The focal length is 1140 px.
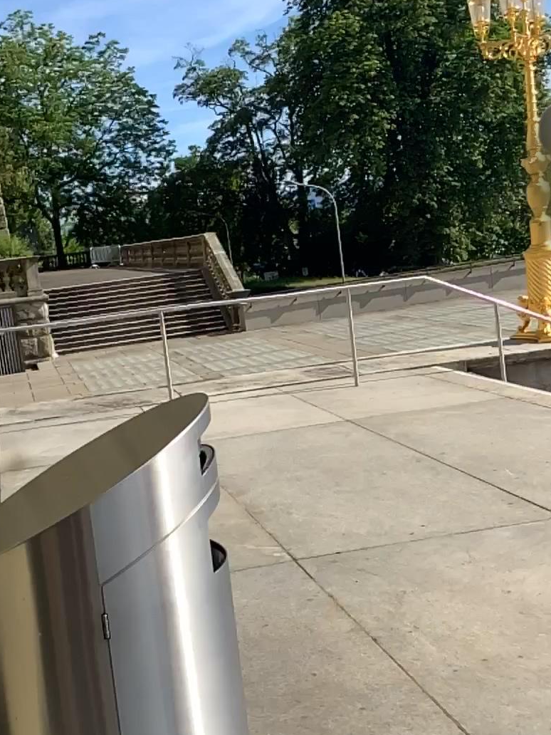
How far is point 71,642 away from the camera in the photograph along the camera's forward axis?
1.87 m

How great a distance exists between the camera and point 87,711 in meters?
1.88

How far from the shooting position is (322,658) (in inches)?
161

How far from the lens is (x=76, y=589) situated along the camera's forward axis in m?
1.86

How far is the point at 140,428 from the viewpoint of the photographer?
6.93 ft

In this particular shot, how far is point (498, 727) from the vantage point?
344cm

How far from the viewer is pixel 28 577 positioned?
72.8 inches
